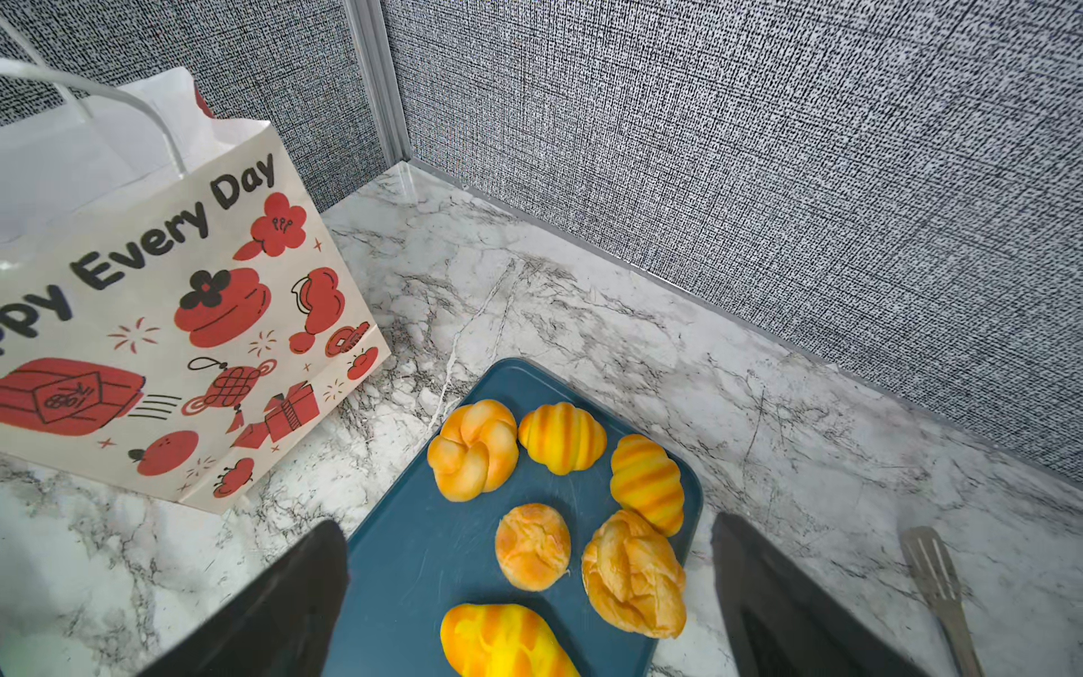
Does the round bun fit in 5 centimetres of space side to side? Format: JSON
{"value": false}
